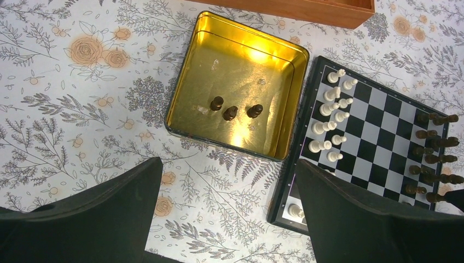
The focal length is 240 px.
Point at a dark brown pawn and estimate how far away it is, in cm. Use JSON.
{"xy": [255, 110], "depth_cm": 33.5}
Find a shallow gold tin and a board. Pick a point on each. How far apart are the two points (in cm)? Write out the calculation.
Shallow gold tin: at (244, 66), depth ~ 37.2 cm
Board: at (379, 128), depth ~ 39.6 cm
Gap in the image plane ~ 25.0 cm
Depth gap = 39.6 - 37.2 = 2.4 cm
Distance = sqrt(gap in the image plane**2 + depth gap**2) = sqrt(25.0**2 + 2.4**2) = 25.1 cm
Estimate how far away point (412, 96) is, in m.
0.440
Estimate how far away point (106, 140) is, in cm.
32.0
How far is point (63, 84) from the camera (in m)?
0.317
